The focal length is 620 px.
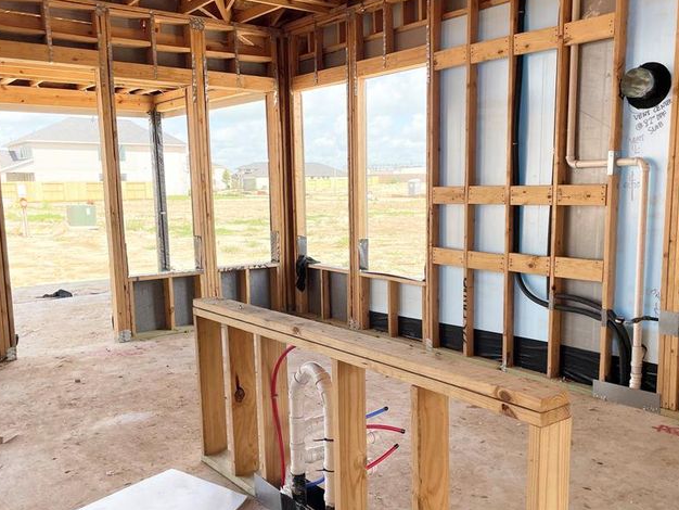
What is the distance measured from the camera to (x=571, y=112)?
178 inches

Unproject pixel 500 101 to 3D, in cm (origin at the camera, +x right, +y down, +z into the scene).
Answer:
(131, -125, 510)

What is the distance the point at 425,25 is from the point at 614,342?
10.5 ft

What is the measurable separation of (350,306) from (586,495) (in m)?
3.91

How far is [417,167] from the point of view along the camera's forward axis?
586cm

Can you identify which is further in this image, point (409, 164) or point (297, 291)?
point (297, 291)

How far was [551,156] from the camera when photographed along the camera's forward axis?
474 cm

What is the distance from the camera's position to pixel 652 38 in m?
4.10

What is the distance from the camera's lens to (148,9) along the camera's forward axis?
20.5ft

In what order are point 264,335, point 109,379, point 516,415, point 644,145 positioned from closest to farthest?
1. point 516,415
2. point 264,335
3. point 644,145
4. point 109,379

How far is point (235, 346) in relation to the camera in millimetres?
3043

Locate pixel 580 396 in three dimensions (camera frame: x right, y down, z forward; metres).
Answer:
(1.74, 1.02, 4.42)

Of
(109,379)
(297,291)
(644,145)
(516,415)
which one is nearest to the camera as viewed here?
(516,415)

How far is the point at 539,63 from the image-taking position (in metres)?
4.77

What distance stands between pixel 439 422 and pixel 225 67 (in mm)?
5731

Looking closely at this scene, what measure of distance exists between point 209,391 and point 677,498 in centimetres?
240

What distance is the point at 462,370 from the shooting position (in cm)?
186

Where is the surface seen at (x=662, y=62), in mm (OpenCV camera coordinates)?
(2095, -1247, 4061)

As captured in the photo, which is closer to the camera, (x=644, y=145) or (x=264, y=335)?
(x=264, y=335)

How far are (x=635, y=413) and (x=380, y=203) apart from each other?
3.20 metres

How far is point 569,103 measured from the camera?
451 cm

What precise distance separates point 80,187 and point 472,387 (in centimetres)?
1591

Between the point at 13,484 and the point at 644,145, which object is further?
the point at 644,145
